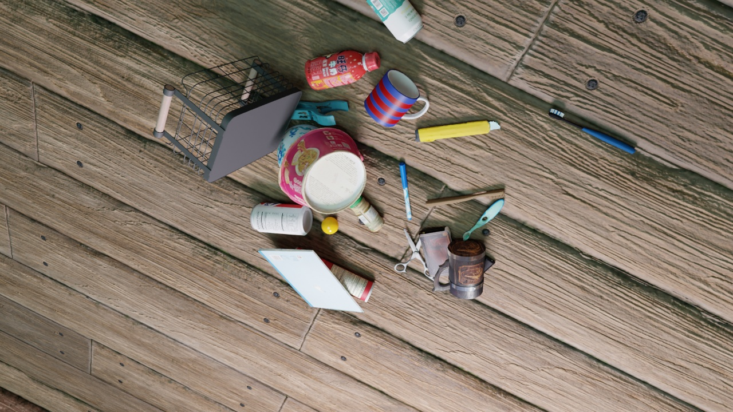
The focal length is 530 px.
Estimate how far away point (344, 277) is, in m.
1.279
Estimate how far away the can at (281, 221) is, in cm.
123.4
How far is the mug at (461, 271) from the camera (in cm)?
114.2
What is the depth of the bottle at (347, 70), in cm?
97.9
